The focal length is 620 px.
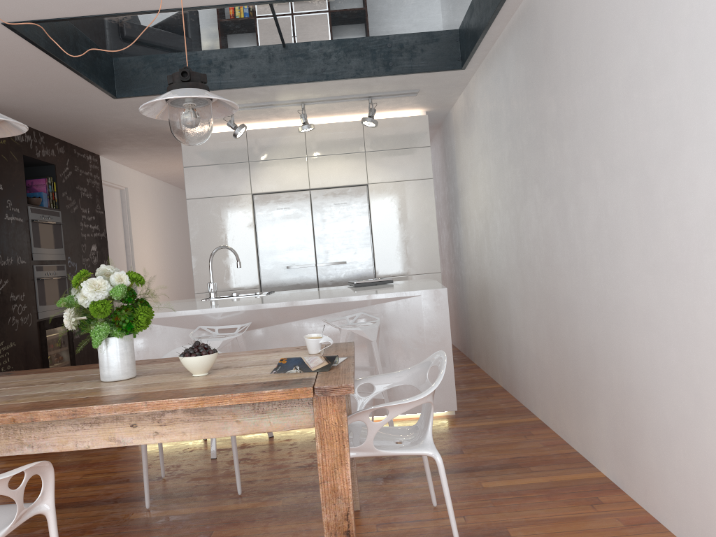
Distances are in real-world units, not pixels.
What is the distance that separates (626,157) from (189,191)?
4470 millimetres

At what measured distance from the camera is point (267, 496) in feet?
9.92

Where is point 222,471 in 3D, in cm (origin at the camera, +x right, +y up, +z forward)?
(-75, -113, 345)

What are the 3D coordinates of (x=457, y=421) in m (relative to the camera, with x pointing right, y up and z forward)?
(0.65, -1.00, 4.04)

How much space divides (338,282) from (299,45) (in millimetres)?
2257

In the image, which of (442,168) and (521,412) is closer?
(521,412)

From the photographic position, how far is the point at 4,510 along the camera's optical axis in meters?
2.00

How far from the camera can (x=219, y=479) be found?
131 inches

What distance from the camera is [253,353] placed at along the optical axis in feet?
9.11

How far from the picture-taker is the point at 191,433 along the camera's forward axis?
197 centimetres

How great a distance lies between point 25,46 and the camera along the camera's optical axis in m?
3.59

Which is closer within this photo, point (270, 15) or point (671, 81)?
point (671, 81)

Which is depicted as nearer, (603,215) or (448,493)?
(448,493)

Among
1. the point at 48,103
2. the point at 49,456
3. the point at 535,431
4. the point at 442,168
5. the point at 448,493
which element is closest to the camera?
the point at 448,493

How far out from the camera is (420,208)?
6.01 metres

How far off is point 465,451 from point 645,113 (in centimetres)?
203

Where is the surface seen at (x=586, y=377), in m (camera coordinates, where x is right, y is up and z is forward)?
(1.13, -0.54, 3.06)

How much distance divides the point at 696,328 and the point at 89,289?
2102mm

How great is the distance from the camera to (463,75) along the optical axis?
16.3 ft

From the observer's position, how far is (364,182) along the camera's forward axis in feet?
19.7

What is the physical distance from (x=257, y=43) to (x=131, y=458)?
308cm

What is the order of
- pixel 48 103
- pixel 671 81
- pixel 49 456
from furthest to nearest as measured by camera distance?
pixel 48 103
pixel 49 456
pixel 671 81

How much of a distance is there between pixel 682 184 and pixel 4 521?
2407mm
